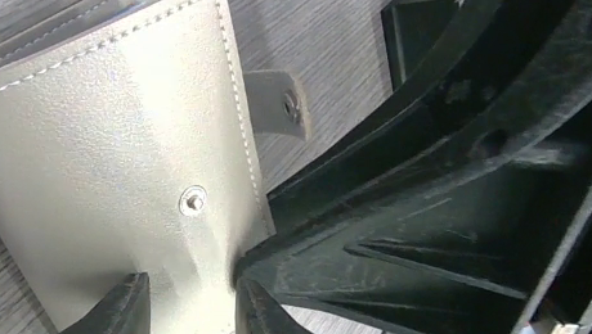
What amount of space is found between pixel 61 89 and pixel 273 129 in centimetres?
8.3

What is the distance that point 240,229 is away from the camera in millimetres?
165

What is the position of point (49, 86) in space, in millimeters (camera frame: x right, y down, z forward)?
(-53, -18, 114)

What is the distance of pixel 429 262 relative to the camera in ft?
0.53

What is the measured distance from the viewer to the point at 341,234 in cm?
15.9

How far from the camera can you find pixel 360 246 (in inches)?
6.37

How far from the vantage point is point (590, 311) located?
0.530ft

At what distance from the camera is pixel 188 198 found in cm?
14.6

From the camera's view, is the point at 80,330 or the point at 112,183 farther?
the point at 112,183

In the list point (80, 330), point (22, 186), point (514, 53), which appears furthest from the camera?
point (514, 53)

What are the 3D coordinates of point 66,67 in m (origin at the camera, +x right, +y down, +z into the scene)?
(-0.049, -0.022, 0.116)

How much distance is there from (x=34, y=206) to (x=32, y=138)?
1.7 cm

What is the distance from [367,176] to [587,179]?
0.206 ft

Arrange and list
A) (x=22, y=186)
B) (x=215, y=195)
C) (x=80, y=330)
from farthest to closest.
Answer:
(x=215, y=195) > (x=22, y=186) > (x=80, y=330)

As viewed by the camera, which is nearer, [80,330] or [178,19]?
[80,330]

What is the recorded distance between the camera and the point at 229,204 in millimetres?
159

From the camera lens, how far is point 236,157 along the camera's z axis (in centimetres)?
15.7

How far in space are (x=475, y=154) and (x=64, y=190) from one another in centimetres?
9.9

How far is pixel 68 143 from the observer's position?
12.0 centimetres

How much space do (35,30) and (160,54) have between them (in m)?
0.04

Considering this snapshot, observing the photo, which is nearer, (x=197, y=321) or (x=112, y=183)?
(x=112, y=183)

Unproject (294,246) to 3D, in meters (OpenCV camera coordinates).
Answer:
(-0.001, 0.023, 0.161)
